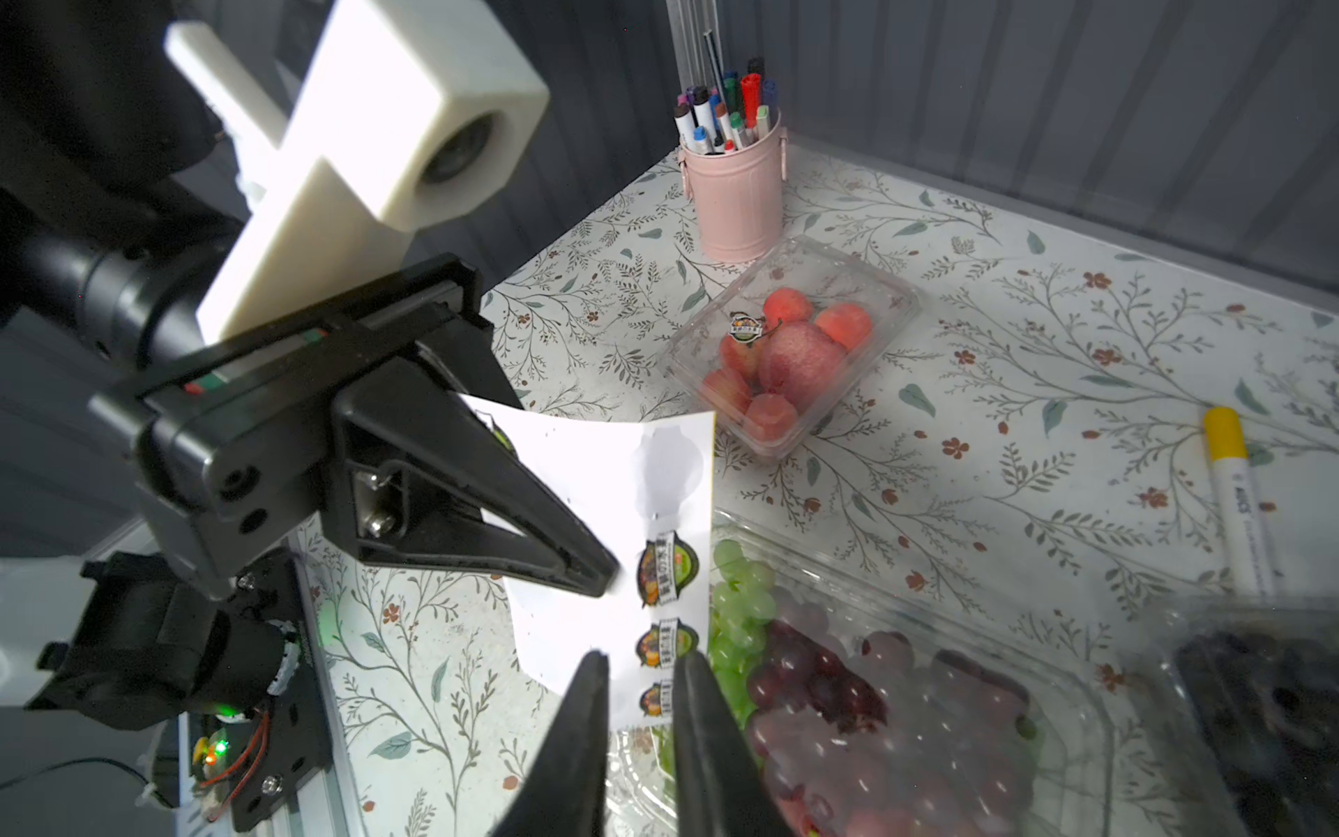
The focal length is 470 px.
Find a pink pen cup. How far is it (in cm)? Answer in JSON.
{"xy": [732, 184], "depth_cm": 44.6}
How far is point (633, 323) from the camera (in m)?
0.505
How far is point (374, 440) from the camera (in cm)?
11.6
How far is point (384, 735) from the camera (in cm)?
34.2
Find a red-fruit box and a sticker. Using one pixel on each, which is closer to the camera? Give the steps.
Red-fruit box: at (774, 353), depth ≈ 34.1 cm
Sticker: at (667, 629), depth ≈ 12.4 cm
Depths: 12.4 < 34.1
Answer: sticker
